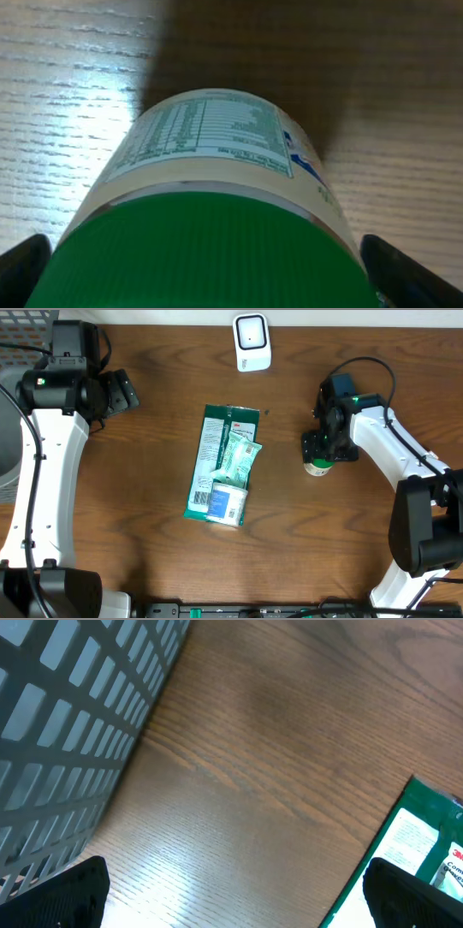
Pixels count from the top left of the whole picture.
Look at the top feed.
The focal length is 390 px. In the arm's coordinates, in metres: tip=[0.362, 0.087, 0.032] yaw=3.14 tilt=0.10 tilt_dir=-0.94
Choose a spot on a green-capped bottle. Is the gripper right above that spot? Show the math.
Green-capped bottle: at (211, 154)
Where the gripper would land: (208, 184)
Offset right in the picture ~ 0.003 m
Offset up in the picture ~ 0.034 m
Picture right, in the arm's axes = (cos(yaw), sin(yaw)) = (cos(3.14), sin(3.14)) = (-1.000, 0.002)
Picture up, in the arm's axes = (-sin(yaw), cos(yaw)) = (-0.002, -1.000)
Move = offset right * picture right + offset up * picture up = 0.003 * (-1.000, 0.002) + 0.034 * (-0.002, -1.000) = (-0.003, -0.034) m
Target = tip + move = (0.362, 0.087) + (-0.003, -0.034) = (0.359, 0.053) m
Length of the move = sqrt((-0.003)**2 + (-0.034)**2) = 0.034 m
Lined up (within 0.02 m)? 0.034 >= 0.02, so no
